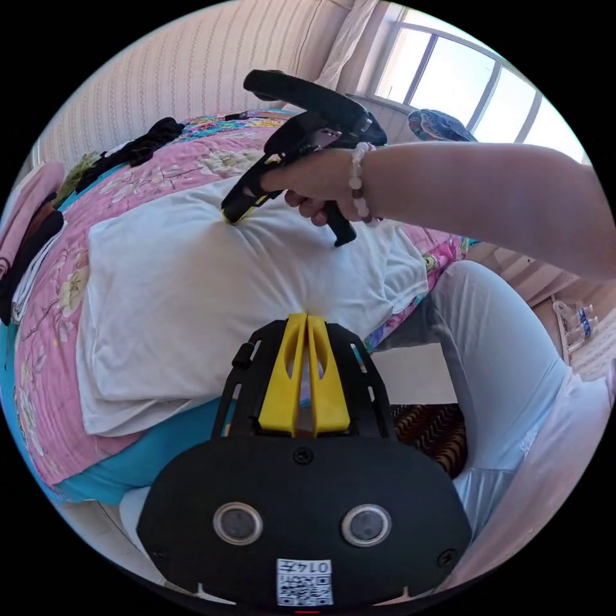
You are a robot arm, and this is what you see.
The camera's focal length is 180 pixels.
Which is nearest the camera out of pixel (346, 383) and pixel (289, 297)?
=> Pixel (346, 383).
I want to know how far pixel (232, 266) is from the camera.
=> 16.7 cm.
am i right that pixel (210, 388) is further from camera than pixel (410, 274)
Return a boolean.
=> False
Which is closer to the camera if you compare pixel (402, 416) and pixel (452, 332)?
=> Pixel (452, 332).
